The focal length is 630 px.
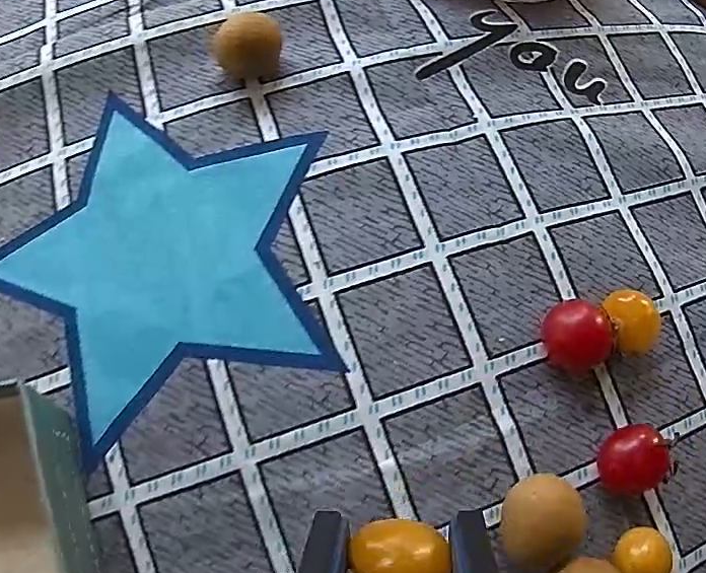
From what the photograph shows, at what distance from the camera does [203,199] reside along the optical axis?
0.207 metres

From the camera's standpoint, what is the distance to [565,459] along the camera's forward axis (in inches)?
7.05

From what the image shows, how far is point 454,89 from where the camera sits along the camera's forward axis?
9.18 inches

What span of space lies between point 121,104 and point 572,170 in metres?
0.172

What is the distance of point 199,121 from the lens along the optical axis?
0.719ft

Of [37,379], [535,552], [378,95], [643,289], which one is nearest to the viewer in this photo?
[535,552]

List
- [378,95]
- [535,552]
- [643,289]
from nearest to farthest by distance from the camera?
[535,552] → [643,289] → [378,95]

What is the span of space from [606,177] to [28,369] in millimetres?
214

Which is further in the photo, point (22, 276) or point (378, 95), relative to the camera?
point (378, 95)

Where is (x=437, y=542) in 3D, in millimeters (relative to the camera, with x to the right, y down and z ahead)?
(15, 46, 106)

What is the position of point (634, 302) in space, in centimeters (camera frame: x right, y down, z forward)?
(8.9, 0.4, 18.5)

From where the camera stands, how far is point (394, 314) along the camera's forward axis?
0.640ft

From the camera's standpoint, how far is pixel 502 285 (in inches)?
7.90

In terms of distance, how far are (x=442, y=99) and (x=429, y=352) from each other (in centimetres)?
10.0

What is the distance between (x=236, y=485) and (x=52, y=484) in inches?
2.14

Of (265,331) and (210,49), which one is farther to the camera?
(210,49)

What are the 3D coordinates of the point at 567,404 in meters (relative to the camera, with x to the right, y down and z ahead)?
(0.068, 0.036, 0.186)

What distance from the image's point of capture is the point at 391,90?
22.9 centimetres

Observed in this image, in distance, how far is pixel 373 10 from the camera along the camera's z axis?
245 mm

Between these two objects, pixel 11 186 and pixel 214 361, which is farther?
pixel 11 186

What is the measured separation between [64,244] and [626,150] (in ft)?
0.688

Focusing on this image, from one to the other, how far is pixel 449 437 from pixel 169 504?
85mm

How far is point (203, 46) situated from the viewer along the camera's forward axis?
23.3 centimetres
